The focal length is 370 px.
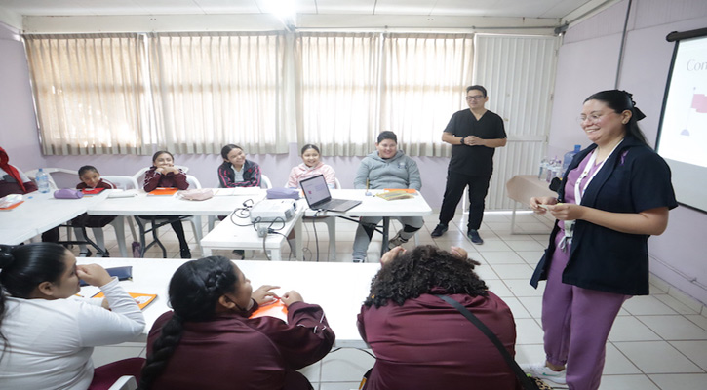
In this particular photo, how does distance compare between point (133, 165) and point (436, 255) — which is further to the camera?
point (133, 165)

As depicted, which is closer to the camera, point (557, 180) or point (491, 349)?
point (491, 349)

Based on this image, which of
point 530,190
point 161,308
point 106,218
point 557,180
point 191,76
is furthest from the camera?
point 191,76

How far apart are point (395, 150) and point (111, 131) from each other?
3.76m

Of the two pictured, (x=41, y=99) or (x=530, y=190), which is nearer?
(x=530, y=190)

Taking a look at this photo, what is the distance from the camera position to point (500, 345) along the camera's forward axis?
3.11 feet

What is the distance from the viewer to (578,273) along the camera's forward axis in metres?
1.58

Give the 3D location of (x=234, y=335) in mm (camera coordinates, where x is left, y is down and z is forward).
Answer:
(316, 374, 981)

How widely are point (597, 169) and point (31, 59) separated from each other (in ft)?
20.1

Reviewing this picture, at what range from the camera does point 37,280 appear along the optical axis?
3.83ft

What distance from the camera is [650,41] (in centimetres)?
310

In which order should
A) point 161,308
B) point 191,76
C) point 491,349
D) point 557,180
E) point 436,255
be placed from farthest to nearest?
point 191,76 > point 557,180 > point 161,308 > point 436,255 > point 491,349

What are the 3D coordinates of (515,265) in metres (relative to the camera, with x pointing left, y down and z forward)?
(-1.51, 0.66, 3.46)

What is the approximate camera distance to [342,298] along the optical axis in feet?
5.22

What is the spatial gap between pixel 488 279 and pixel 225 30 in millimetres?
4131

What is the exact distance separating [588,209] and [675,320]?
190 cm

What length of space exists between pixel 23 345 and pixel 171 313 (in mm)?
385

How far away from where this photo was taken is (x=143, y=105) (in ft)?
15.7

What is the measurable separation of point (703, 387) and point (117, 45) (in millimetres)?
6184

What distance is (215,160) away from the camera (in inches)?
196

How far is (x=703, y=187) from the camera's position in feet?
8.55

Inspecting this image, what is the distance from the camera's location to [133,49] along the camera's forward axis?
459 centimetres

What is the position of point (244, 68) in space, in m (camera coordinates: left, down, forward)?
(1.38, -1.59, 4.67)
